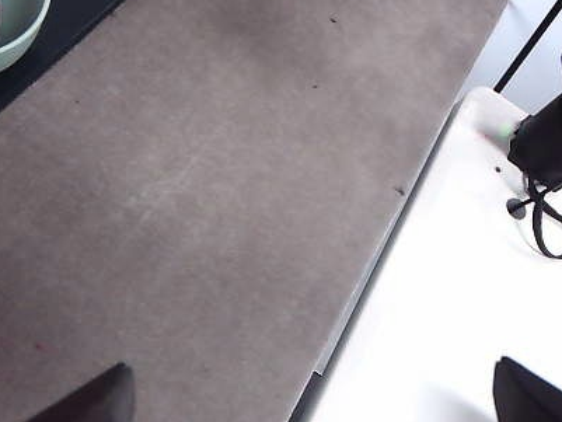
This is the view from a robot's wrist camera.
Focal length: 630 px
Prompt: the surface at 363,27 further from lens than the surface at 45,96
Yes or no?
Response: yes

Prompt: What's nearer the camera in this picture, the surface at 433,274 or the surface at 6,288?
Response: surface at 6,288

Prompt: What's the distance to the surface at 268,335 from the camera position? Give it in meters. Number only.
Response: 0.412

Prompt: Looking at this photo, what's the depth of the surface at 436,125? Give it in meters. Number only.
Response: 0.541

Prompt: what is distance of the surface at 416,111 to the camera
Give it in meters. Number only.
Response: 0.539

Prompt: How far do you reckon the surface at 433,274 is from the surface at 416,111? Give it in meters. Number only.
Response: 0.147

